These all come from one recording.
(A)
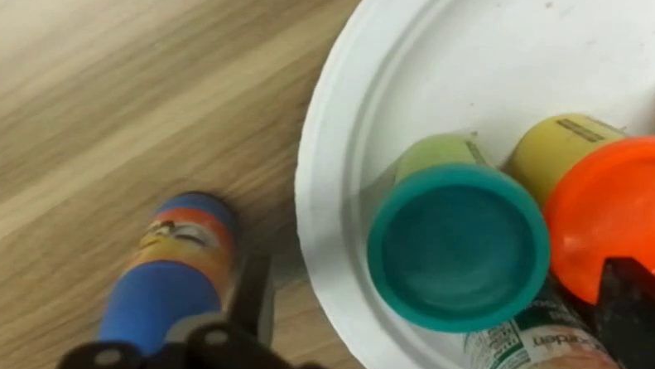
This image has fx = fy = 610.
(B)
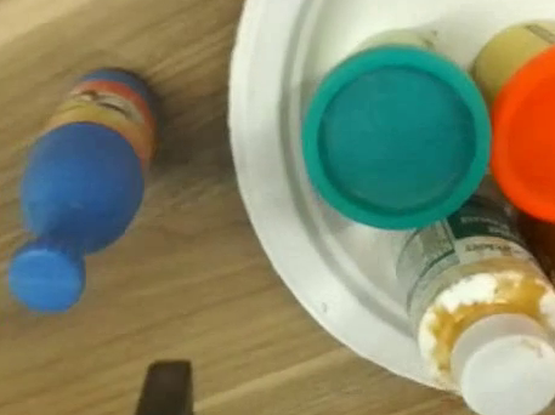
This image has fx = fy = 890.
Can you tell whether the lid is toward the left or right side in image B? right
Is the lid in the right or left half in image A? right
